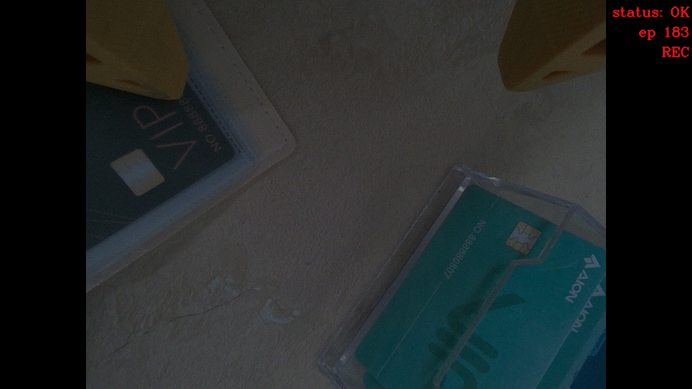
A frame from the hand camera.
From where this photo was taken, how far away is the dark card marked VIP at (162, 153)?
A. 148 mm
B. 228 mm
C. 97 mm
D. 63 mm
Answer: C
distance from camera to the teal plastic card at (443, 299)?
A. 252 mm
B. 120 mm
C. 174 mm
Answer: B
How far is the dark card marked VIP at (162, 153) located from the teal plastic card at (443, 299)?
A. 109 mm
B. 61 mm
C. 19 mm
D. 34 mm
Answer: A
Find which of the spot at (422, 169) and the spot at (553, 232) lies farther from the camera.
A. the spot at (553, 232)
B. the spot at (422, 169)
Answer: B
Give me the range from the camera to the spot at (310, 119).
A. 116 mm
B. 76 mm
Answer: A
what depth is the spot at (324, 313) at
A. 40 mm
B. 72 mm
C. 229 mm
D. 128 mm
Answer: D
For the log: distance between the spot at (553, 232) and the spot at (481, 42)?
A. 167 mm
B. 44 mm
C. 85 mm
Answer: C
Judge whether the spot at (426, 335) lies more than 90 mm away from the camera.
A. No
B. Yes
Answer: B
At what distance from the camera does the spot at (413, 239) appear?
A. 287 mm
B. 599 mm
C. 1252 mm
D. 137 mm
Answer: D
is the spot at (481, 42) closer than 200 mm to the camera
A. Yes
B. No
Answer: A
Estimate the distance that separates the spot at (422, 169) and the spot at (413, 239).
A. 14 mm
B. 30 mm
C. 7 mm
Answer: B
